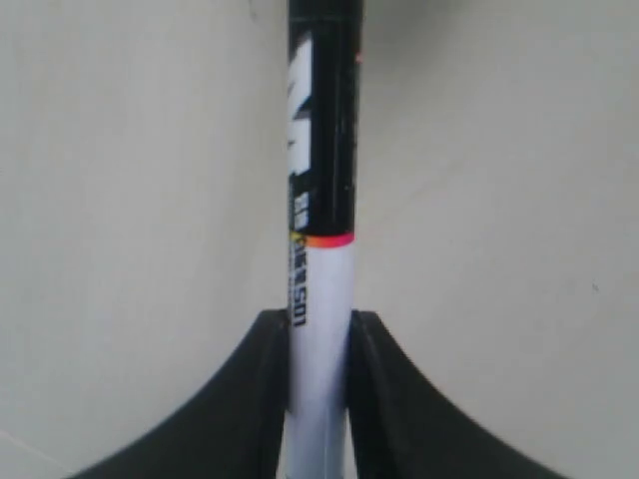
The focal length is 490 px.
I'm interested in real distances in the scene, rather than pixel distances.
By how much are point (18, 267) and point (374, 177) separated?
201 millimetres

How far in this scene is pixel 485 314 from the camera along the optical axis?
203 mm

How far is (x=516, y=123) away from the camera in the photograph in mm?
163

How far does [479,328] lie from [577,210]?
6.4 cm

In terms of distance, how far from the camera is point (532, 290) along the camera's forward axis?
19.2 centimetres

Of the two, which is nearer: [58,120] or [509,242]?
[509,242]

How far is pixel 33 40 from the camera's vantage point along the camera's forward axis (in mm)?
193

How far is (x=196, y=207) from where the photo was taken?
21.4cm

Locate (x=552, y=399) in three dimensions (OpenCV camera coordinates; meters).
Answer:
(0.102, 0.079, 0.216)

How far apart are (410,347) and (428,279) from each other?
0.127ft

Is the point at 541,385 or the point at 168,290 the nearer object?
the point at 541,385

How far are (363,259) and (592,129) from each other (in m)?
0.095

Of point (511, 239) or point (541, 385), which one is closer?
point (511, 239)

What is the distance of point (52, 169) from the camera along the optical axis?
0.223 m

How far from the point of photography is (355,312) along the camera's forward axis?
114 mm

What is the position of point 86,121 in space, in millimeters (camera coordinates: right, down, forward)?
(-96, -40, 206)

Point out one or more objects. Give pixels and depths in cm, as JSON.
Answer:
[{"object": "marker", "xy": [321, 200], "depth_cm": 9.1}]

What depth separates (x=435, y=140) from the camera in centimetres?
17.3
